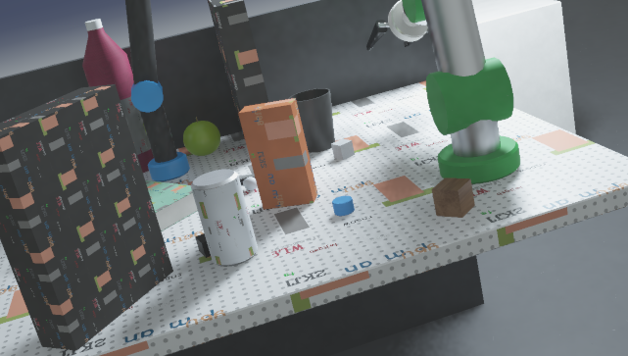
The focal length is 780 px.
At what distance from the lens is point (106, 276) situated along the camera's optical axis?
1.00 m

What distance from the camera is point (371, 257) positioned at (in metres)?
1.02

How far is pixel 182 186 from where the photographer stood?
4.440 feet

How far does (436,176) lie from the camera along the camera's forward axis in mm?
1235

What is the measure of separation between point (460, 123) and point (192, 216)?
1.542 feet

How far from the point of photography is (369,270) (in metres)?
0.99

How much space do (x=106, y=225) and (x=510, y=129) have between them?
28.31 inches

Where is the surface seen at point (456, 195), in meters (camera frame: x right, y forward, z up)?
(0.193, 1.061, -0.024)

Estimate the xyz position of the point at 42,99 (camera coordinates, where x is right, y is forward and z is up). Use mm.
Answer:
(-556, 1630, 161)

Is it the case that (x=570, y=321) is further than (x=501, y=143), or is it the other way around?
(x=570, y=321)

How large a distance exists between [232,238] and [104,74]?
2.025 feet

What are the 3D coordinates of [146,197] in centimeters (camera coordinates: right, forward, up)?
(-22.6, 107.1, -2.6)

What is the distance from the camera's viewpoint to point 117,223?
1022mm

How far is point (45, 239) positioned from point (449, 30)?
62.1cm

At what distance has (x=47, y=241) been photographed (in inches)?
36.42

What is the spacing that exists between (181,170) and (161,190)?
0.17 metres

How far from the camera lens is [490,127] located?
1166mm

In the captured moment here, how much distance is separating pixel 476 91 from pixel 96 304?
0.60m

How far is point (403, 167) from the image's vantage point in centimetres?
130.6
